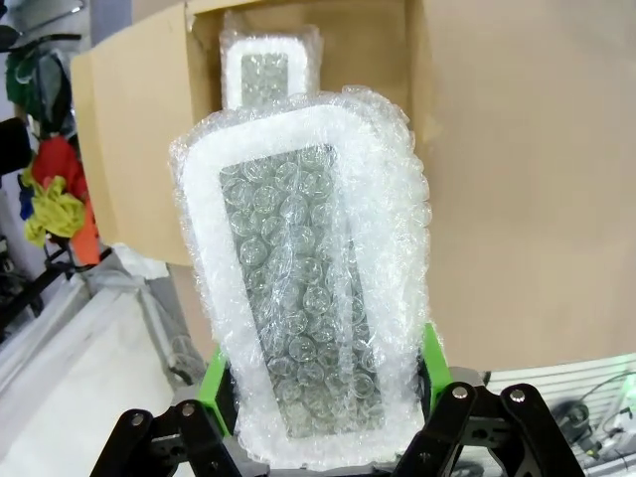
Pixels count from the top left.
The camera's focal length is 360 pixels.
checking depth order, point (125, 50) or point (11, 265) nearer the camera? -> Point (125, 50).
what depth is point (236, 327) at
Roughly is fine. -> 12 centimeters.
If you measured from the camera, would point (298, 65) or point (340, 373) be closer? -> Point (340, 373).
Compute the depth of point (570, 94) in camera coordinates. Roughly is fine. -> 29 centimeters.
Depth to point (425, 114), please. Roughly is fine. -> 26 centimeters.
